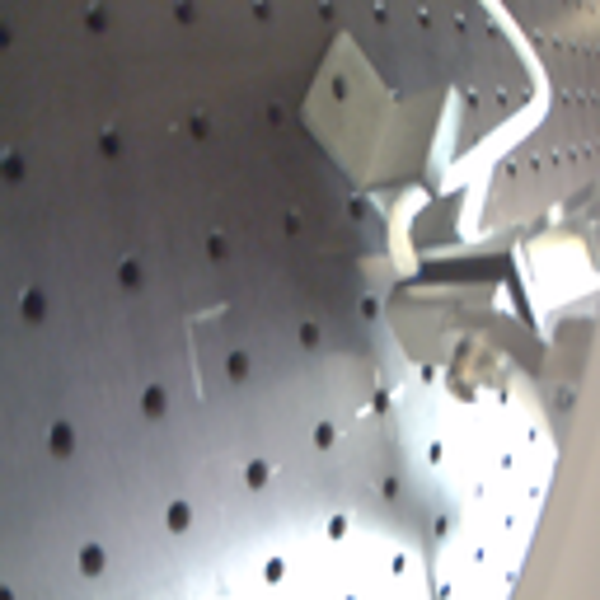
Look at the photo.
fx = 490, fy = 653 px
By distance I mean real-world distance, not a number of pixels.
### I want to know how far the point at 86,372 is from the point at 339,166.
8.7 centimetres.

### What depth would a depth sensor at the camera report for the point at 49,30?
10.1 centimetres.

### Which of the point at 250,419 and the point at 86,372 is the camera farther from?
The point at 250,419.

### Which is farther out, the point at 344,396 or the point at 124,133?
The point at 344,396.

### For this image, is the camera closer to the point at 339,166 or not, when compared with the point at 588,49? True or false?
True.

